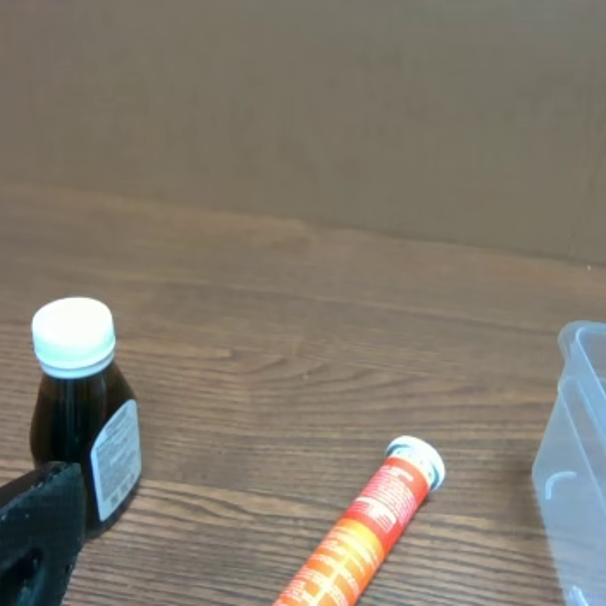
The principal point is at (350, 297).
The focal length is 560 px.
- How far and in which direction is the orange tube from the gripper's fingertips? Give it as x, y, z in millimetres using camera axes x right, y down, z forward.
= (-5, 80, 132)
